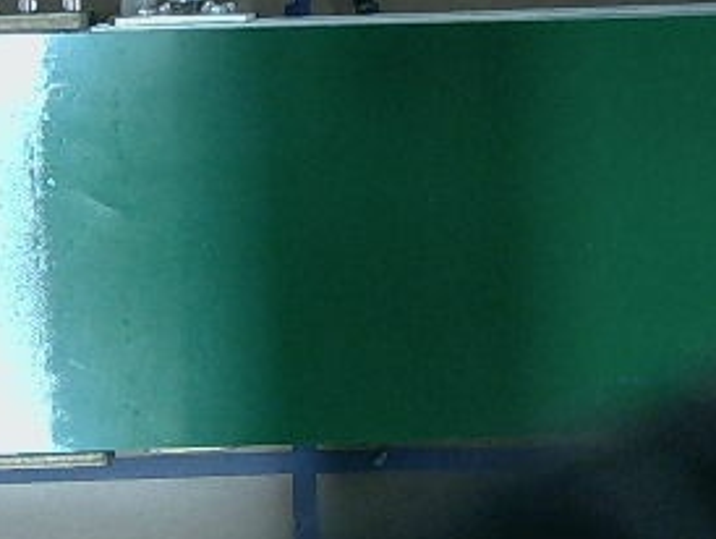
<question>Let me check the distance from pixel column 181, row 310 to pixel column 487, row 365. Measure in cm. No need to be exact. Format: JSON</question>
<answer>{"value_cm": 11}</answer>
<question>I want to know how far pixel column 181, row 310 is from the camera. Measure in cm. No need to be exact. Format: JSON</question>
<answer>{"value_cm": 42}</answer>
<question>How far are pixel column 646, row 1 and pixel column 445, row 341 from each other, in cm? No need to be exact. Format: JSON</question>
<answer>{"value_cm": 16}</answer>
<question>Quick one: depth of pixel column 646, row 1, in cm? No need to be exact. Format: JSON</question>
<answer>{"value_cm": 48}</answer>
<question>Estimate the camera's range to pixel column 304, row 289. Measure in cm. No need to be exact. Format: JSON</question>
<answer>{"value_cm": 43}</answer>
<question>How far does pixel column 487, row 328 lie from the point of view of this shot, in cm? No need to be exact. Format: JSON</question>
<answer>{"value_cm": 44}</answer>
